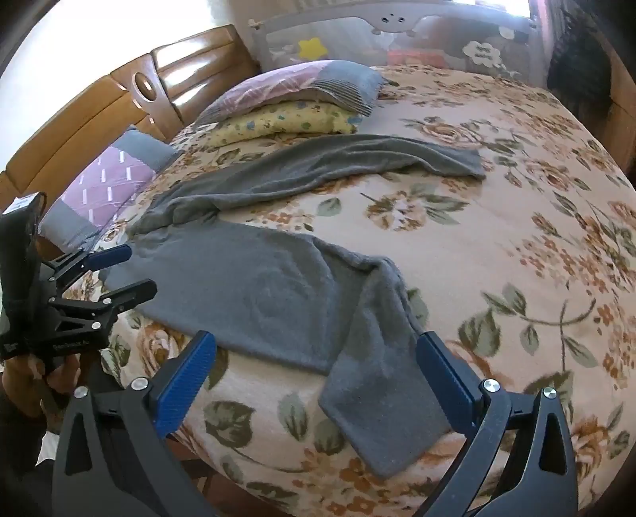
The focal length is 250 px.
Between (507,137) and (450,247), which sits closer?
(450,247)

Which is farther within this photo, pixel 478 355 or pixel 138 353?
pixel 138 353

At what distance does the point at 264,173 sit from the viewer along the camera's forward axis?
0.516 meters

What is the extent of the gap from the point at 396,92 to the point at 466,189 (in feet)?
1.991

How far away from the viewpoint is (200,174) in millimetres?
629

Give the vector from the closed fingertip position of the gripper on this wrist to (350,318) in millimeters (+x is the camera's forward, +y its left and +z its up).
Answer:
(132, -37, -25)

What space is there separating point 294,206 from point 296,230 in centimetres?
6.6

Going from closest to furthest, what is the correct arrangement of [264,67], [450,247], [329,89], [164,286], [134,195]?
1. [450,247]
2. [164,286]
3. [329,89]
4. [134,195]
5. [264,67]

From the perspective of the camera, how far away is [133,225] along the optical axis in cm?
54.1

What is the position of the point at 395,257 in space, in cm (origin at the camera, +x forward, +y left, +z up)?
(31.0, -10.4, 0.6)

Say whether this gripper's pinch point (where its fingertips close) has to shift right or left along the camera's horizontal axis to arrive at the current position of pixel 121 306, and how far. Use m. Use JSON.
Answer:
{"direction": "left", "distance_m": 0.149}

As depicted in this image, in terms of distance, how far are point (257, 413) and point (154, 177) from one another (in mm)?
915

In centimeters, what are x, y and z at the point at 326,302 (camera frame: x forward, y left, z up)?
(28.1, -1.3, -4.7)

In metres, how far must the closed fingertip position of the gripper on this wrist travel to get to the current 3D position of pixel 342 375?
0.103

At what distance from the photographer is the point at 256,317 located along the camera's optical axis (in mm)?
294

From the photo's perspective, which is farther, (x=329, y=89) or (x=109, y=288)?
(x=329, y=89)

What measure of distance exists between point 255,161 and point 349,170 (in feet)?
0.780

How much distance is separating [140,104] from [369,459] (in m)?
1.414

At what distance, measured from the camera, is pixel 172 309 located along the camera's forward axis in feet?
1.086

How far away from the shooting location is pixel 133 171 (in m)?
0.690

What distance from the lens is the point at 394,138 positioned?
0.453 metres

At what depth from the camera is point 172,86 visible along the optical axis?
875 mm

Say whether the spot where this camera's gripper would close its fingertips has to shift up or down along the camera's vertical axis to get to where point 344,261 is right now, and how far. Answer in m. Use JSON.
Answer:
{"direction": "up", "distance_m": 0.037}

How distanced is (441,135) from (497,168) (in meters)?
0.166

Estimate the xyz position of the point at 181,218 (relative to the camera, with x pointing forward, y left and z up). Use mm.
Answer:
(479, 298, 97)

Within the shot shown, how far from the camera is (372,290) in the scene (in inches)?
9.71

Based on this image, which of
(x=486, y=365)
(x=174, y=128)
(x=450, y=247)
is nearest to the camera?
(x=486, y=365)
